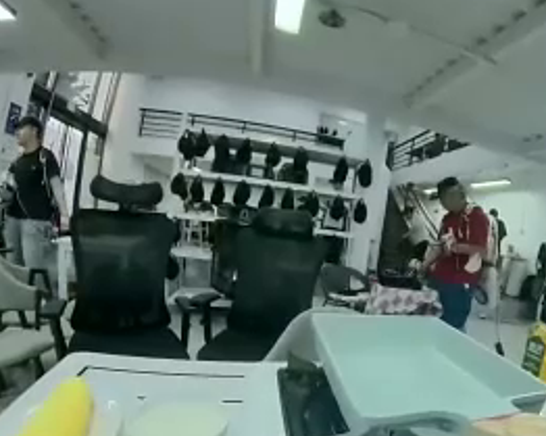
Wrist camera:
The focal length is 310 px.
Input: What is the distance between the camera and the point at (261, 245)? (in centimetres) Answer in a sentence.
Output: In this image, the depth of the point at (261, 245) is roughly 173.1 cm.
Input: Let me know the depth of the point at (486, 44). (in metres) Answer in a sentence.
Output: The point at (486, 44) is at a depth of 2.192 m.
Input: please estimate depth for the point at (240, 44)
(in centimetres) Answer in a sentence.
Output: The point at (240, 44) is at a depth of 330.5 cm.
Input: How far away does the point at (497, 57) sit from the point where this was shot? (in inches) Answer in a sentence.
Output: Measured from the camera, the point at (497, 57) is 84.0 in away.
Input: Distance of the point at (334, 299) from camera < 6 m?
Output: yep
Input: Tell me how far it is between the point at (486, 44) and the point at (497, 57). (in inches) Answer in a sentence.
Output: Going straight from the point at (486, 44) to the point at (497, 57) covers 6.1 in.
